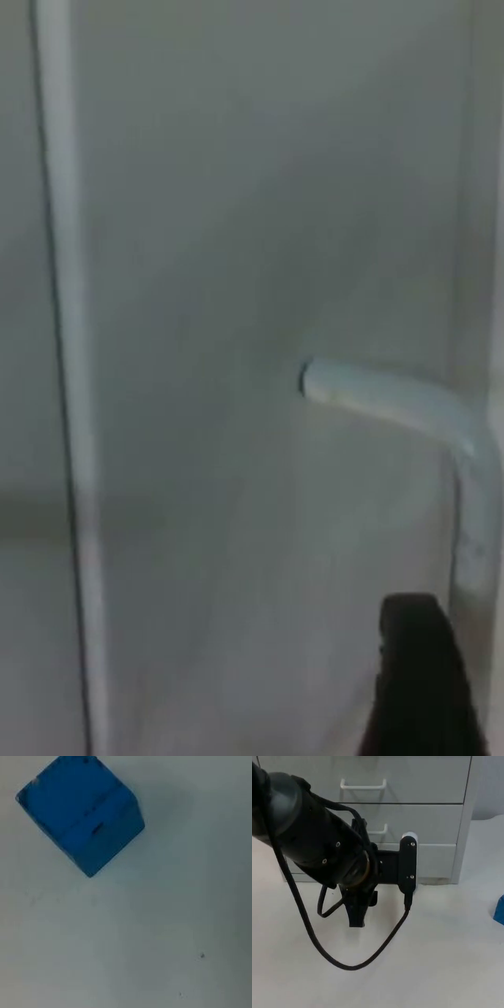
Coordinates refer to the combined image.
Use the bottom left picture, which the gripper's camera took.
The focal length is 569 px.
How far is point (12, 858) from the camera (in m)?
0.36
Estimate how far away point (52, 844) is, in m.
0.36
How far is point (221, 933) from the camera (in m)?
0.35
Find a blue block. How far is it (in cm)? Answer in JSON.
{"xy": [80, 808], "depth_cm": 31.7}
